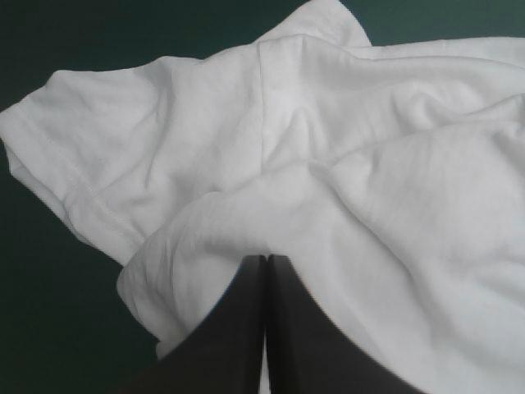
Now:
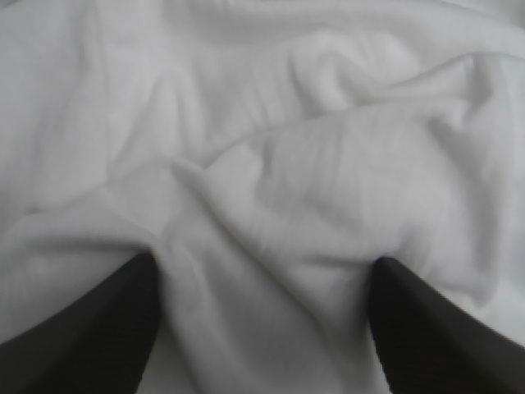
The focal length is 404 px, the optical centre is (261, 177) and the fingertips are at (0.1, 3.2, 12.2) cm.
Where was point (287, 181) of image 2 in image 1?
[391, 175]
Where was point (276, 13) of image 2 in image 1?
[382, 69]
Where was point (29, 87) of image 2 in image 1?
[213, 111]
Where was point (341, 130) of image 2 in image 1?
[430, 141]
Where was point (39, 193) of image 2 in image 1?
[217, 178]
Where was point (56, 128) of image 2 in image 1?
[229, 137]
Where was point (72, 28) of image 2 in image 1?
[244, 77]
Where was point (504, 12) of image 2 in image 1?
out of view
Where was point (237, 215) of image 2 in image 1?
[354, 197]
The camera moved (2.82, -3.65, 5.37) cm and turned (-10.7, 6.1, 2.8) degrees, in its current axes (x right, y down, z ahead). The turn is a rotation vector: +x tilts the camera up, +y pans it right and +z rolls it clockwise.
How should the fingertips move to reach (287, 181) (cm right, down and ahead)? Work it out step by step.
In image 1: (391, 175)
Lens distortion: small
Corrected for the turn = (391, 175) rotated by (10.7, -6.1, -2.8) degrees = (345, 94)
Shift in y = 94 - 181 = -87 px
Pixels from centre = 94 - 177 = -83 px
Depth = (focal length * move down - pixels from centre * move ahead) / shift = (404 * (-3.65) - (-83) * 5.37) / (-87) = (-1474.6 - (-445.71)) / (-87) = -1028.89 / (-87) = 11.8 cm
Right of the camera = (x - centre x) * depth / focal length = (287 - 261) * 11.8 / 404 = 0.8 cm
Down from the camera = (y - centre y) * depth / focal length = (181 - 177) * 11.8 / 404 = 0.1 cm
From the fingertips = (right, down, depth) - fingertips = (0.8, 0.1, 11.8) - (0.1, 3.2, 12.2) = (0.7, -3.1, -0.4) cm
Would the fingertips close on that exact spot? no
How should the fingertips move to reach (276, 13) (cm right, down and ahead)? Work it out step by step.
In image 1: (382, 69)
Lens distortion: small
Corrected for the turn = (382, 69) rotated by (10.7, -6.1, -2.8) degrees = (336, -18)
Shift in x = 336 - 276 = 60 px
Pixels from centre = 336 - 261 = 75 px
Depth = (focal length * move right - pixels from centre * move ahead) / shift = (404 * 2.82 - 75 * 5.37) / 60 = (1139.28 - 402.75) / 60 = 736.53 / 60 = 12.3 cm
Right of the camera = (x - centre x) * depth / focal length = (276 - 261) * 12.3 / 404 = 0.5 cm
Down from the camera = (y - centre y) * depth / focal length = (13 - 177) * 12.3 / 404 = -5.0 cm
From the fingertips = (right, down, depth) - fingertips = (0.5, -5.0, 12.3) - (0.1, 3.2, 12.2) = (0.4, -8.2, 0.1) cm
Would the fingertips close on that exact spot? no
